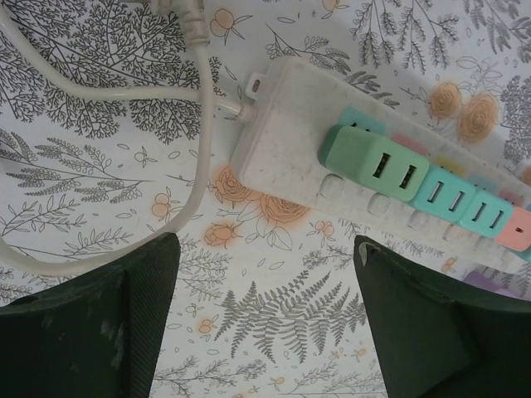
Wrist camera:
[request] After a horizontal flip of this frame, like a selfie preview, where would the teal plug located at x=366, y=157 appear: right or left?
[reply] left
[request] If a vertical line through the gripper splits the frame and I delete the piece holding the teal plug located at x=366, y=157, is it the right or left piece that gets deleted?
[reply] right
